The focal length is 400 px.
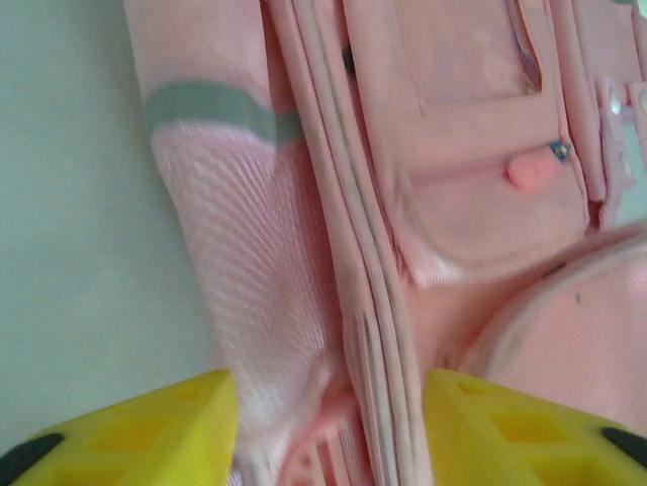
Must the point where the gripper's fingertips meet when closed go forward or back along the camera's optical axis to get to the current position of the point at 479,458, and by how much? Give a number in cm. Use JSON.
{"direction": "back", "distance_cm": 3.2}

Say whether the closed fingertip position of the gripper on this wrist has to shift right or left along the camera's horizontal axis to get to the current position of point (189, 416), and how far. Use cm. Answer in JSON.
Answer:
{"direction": "left", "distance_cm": 2.5}

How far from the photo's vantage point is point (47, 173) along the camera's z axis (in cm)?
13.5

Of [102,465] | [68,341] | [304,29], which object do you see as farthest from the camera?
[68,341]

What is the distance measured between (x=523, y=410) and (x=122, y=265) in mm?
135

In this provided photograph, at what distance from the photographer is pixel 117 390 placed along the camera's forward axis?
0.469 ft

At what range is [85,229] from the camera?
0.460ft

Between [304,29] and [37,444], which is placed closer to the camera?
[37,444]

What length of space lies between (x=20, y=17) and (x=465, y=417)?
0.177 m

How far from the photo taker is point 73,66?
141 mm

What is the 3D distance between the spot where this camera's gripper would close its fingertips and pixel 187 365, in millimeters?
86

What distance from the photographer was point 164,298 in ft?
0.505

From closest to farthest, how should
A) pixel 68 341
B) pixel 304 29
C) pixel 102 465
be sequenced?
1. pixel 102 465
2. pixel 304 29
3. pixel 68 341

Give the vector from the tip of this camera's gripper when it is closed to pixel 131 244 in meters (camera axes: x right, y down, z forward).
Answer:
(-0.074, -0.034, 0.055)

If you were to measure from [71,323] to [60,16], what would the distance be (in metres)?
0.108

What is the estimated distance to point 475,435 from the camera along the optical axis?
6.3 cm

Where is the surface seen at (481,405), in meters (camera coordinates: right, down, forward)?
(0.029, 0.030, 0.072)

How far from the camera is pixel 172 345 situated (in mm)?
155

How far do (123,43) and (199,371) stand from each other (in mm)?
131

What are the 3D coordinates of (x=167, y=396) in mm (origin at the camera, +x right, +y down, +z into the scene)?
(-31, 30, 77)

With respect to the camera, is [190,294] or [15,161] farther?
[190,294]

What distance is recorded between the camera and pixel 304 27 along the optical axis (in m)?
0.114

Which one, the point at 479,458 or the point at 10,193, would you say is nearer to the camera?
the point at 479,458

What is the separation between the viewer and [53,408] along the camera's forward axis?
0.433ft

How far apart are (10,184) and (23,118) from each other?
0.023 m

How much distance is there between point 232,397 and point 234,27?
0.097 meters

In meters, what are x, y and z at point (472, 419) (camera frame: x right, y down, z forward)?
(0.025, 0.030, 0.067)
